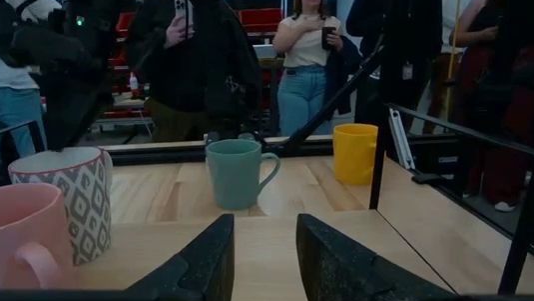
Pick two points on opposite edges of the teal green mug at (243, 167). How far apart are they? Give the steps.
True size: about 11.3 cm
Opposite edges: (241, 140), (247, 208)
Apparent size = sqrt((247 - 241)^2 + (208 - 140)^2) = 68 px
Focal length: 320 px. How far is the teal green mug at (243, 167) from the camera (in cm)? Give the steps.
Depth = focal length * true size / apparent size = 320 * 11.3 / 68 = 53.2 cm
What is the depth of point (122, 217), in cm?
53.8
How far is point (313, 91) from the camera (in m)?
1.782
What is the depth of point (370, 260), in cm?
7.2
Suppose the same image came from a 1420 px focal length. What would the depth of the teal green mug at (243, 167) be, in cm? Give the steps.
Depth = focal length * true size / apparent size = 1420 * 11.3 / 68 = 236.0 cm
